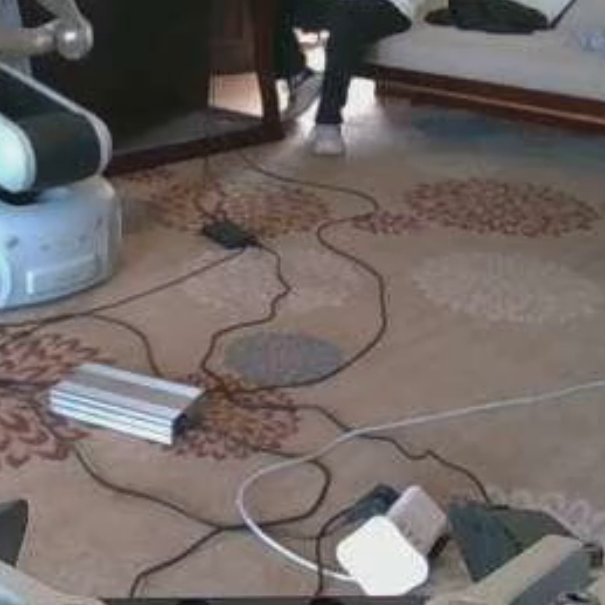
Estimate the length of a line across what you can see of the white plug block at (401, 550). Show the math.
Physical size ≈ 10.1 cm
Opposite edges: (375, 517), (424, 579)
Size in pixels = √((424 − 375)² + (579 − 517)²) = 79 px
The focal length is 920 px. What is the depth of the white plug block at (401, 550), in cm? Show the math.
Distance = focal length × physical size ÷ size in pixels = 920 × 10.1 ÷ 79 = 117.6 cm
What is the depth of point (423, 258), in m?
2.41
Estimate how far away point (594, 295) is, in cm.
221.0
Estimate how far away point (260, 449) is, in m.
1.58
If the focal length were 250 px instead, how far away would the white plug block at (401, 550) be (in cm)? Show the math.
Distance = focal length × physical size ÷ size in pixels = 250 × 10.1 ÷ 79 = 32.0 cm
